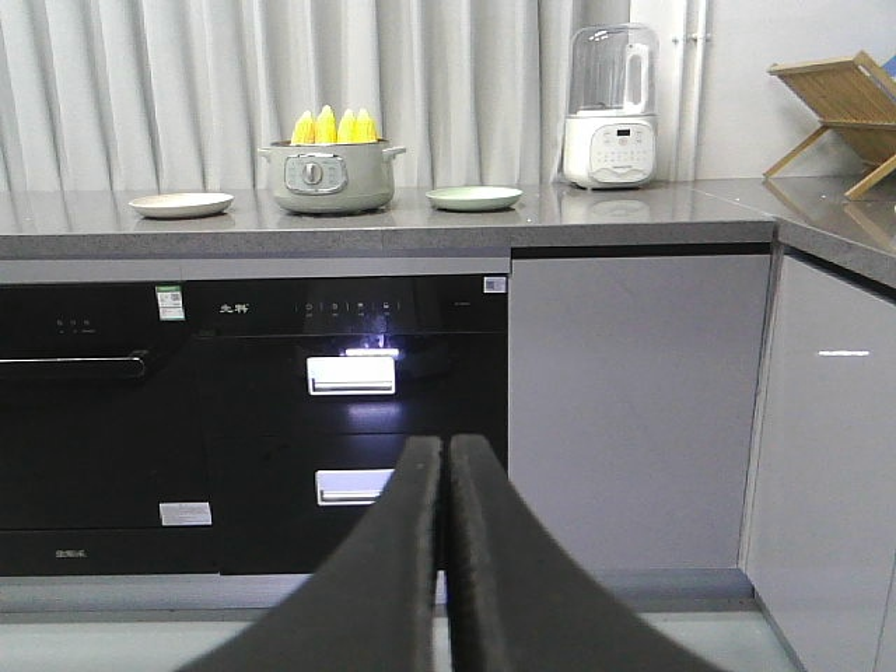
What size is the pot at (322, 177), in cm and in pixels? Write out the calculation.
Real span ≈ 23.6 cm
Endpoints: (271, 178), (393, 176)
Span in the image = sqrt((393 - 271)^2 + (178 - 176)^2) = 122 px
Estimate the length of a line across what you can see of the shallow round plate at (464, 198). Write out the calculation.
Real span ≈ 17.4 cm
Endpoints: (430, 198), (518, 198)
Span in the image = 518 - 430 = 88 px
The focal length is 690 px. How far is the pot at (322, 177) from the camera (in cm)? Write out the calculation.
Depth = focal length * real span / span in the image = 690 * 23.6 / 122 = 133.5 cm
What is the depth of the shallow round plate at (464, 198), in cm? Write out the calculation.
Depth = focal length * real span / span in the image = 690 * 17.4 / 88 = 136.4 cm
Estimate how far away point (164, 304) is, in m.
1.262
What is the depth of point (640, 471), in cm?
135.3
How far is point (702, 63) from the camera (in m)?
1.706
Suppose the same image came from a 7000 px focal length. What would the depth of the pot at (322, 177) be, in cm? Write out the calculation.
Depth = focal length * real span / span in the image = 7000 * 23.6 / 122 = 1354.1 cm
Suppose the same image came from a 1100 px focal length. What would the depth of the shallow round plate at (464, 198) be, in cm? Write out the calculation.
Depth = focal length * real span / span in the image = 1100 * 17.4 / 88 = 217.5 cm
